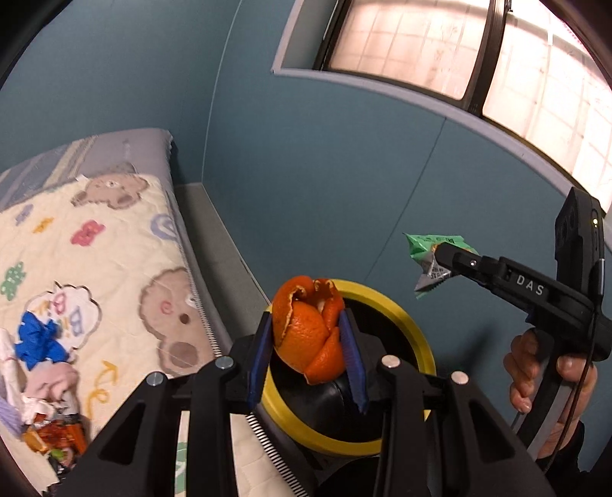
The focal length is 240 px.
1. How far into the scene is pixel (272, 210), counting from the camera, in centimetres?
81.8 cm, roughly.
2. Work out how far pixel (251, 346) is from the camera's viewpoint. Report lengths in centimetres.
About 8.9 cm from the camera.
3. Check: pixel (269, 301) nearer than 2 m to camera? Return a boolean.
True
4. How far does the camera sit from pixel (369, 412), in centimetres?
I'd say 6.2 cm.
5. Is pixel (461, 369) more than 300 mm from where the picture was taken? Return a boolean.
True
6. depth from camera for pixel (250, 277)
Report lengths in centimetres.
It's about 106.4 cm away.
